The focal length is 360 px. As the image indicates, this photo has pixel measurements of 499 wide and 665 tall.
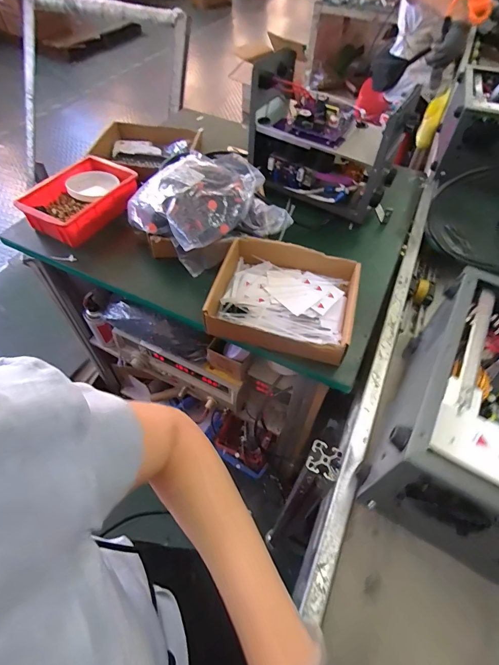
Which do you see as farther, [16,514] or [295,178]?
[295,178]

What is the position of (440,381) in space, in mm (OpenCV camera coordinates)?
(189, 48, 351)

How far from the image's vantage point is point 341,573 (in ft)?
1.25

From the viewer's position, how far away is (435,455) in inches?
11.89

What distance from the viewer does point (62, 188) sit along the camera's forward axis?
0.72 m

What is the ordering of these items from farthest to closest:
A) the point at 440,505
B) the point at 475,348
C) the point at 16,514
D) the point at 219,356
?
the point at 219,356 > the point at 475,348 > the point at 440,505 > the point at 16,514

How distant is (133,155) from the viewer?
84.1 centimetres

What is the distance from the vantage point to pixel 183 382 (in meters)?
0.88

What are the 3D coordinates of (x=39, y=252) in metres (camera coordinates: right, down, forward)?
(-0.382, -0.147, 0.653)

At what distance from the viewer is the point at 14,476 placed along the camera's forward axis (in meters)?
0.16

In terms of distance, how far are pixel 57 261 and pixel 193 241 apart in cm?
28.6

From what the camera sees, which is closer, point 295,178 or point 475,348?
point 475,348

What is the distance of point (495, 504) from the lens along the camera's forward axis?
0.29m

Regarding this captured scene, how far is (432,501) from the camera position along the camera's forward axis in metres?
0.33

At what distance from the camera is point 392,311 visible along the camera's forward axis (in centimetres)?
59.9

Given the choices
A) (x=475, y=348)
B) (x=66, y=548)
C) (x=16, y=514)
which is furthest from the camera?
(x=475, y=348)

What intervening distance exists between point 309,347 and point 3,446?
40.0 centimetres

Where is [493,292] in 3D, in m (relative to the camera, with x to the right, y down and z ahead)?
(0.302, -0.050, 0.434)

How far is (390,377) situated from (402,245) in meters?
0.32

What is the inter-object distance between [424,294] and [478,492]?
1.488ft

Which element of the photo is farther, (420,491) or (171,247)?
(171,247)

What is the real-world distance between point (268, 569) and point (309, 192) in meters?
0.69

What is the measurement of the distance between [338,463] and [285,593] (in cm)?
21.7
